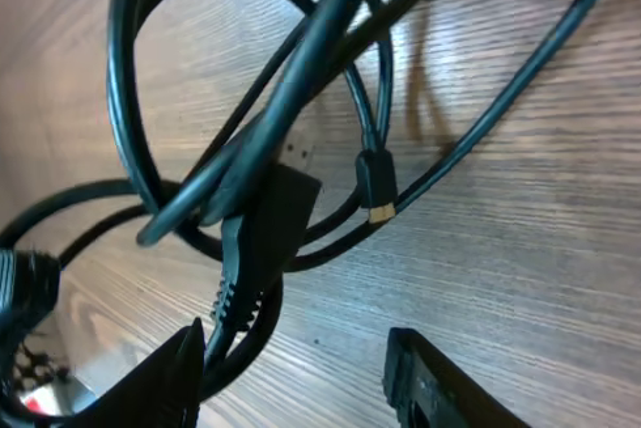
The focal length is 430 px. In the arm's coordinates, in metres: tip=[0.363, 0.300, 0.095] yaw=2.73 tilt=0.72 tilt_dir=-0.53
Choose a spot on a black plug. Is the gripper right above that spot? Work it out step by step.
Black plug: pixel (263, 238)
Where the gripper would land: (474, 211)
Gap right in the image ≈ -0.014 m
Gap up in the image ≈ 0.021 m, ignoring height (the point only appears below the landing spot because of the viewpoint)
Image right, in the arm's axes = (cos(yaw), sin(yaw)) = (cos(2.73), sin(2.73)) = (-0.916, 0.400)
Image up, in the arm's axes = (-sin(yaw), cos(yaw)) = (-0.400, -0.916)
Move = gap right × image right + gap up × image up = -0.014 × (-0.916, 0.400) + 0.021 × (-0.400, -0.916) = (0.004, -0.025) m
New position = tip + move = (0.363, 0.300) + (0.004, -0.025) = (0.367, 0.275) m
Distance to move = √(0.004² + (-0.025)²) = 0.025 m
Lined up (within 0.02 m)? 0.025 ≥ 0.02, so no
